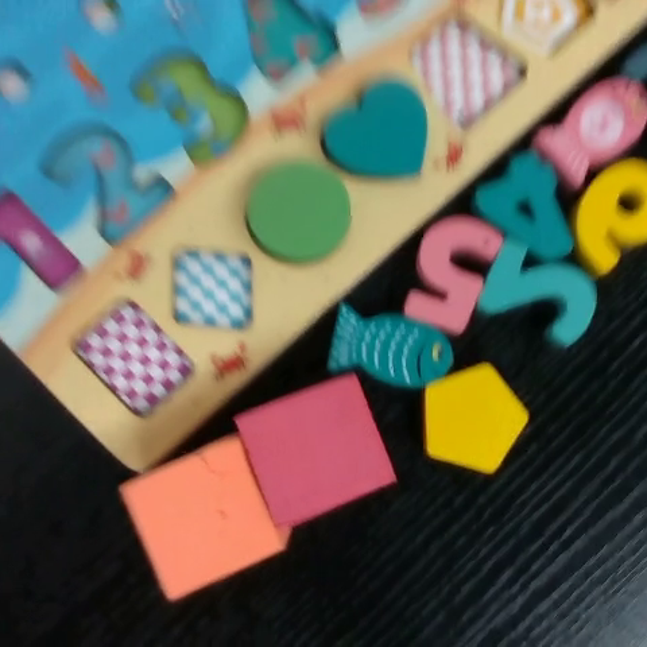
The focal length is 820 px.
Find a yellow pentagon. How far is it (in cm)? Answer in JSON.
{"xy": [475, 417], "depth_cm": 26.4}
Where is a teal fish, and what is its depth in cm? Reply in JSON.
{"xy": [401, 351], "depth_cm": 26.5}
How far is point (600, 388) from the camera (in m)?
0.27
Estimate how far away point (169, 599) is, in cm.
25.2
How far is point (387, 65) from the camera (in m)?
0.28
